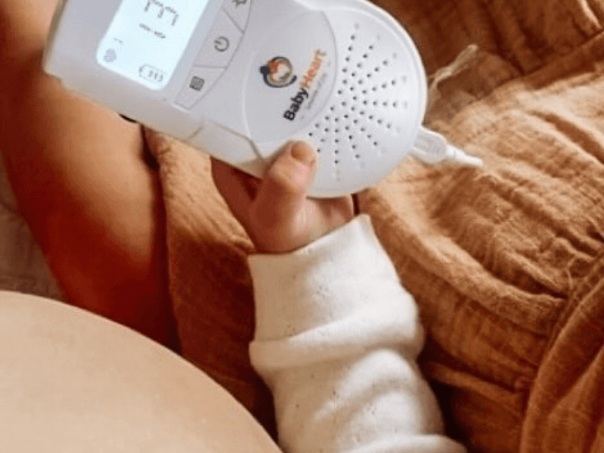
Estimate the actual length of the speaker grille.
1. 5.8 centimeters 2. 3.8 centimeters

1

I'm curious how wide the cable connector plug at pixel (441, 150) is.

0.9 centimeters.

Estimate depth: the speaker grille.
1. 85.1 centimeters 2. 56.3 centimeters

2

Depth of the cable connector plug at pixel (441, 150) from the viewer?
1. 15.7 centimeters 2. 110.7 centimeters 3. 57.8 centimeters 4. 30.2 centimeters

3

